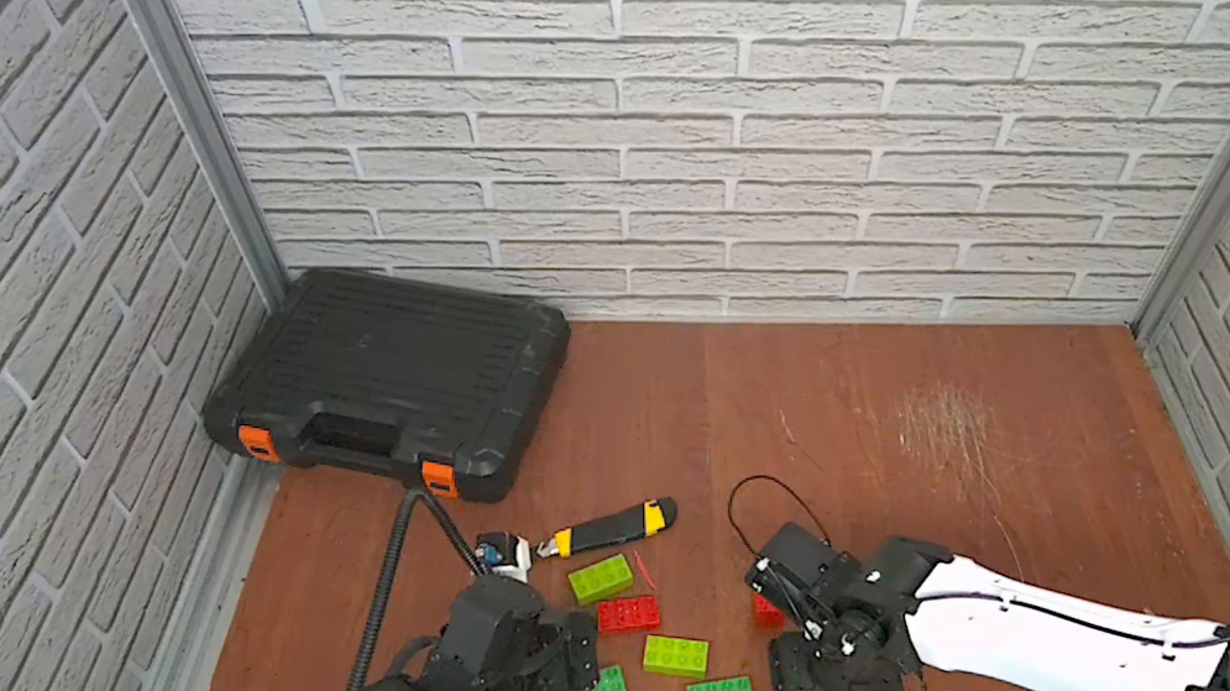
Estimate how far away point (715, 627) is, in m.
0.95
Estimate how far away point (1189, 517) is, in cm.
104.7
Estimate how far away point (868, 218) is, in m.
1.15
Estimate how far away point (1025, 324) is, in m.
1.25
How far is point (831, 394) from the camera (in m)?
1.16
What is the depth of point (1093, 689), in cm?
50.9
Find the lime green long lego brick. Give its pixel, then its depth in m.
(600, 580), 0.969 m
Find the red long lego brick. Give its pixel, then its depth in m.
(613, 616), 0.940 m
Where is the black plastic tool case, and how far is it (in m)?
(449, 390), 1.057 m
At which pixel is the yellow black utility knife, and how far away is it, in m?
(650, 517), 1.023 m
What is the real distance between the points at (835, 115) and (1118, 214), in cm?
40.3
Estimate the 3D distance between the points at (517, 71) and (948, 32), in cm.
46.9
